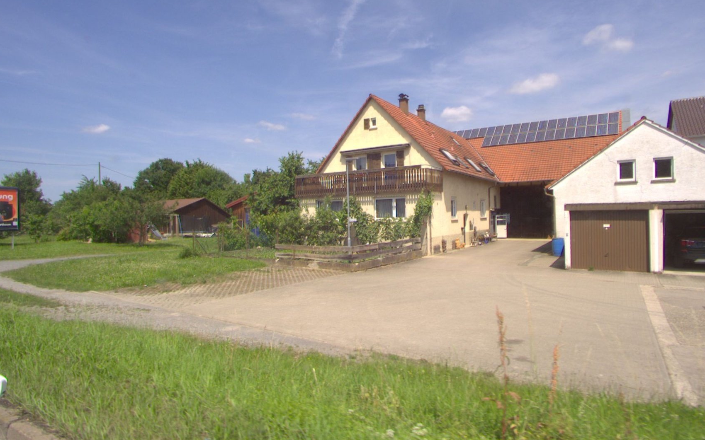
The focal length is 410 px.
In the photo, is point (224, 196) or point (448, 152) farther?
point (224, 196)

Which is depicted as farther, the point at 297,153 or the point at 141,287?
the point at 297,153

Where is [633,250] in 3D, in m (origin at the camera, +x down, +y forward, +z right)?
(1.09, 14.73, 10.44)

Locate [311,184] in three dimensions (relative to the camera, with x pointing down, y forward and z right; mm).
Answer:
(-2124, 25406, -2533)

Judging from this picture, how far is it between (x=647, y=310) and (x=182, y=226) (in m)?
44.6

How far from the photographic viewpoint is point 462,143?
36.1 meters

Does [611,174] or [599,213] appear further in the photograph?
[611,174]

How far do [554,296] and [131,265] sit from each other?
15.1 meters

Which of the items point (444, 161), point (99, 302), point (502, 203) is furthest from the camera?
point (502, 203)

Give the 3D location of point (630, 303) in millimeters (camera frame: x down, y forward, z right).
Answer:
(2008, 9919, 6937)

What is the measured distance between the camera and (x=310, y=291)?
11.3 metres

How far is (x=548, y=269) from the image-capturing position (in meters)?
16.6

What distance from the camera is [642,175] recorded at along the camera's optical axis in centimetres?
1923

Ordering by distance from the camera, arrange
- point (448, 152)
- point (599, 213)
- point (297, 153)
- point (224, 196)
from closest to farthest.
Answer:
1. point (599, 213)
2. point (448, 152)
3. point (297, 153)
4. point (224, 196)

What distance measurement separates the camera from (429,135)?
91.5 feet

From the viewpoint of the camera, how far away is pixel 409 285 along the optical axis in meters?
12.3

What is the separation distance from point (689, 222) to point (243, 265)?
20.0 metres

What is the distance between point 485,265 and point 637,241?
5.80 meters

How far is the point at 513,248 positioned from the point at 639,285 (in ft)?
42.9

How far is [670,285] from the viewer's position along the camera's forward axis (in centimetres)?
1238

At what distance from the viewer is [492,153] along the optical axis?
122ft

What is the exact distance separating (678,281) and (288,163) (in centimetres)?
2377

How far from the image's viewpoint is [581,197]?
20.7 meters
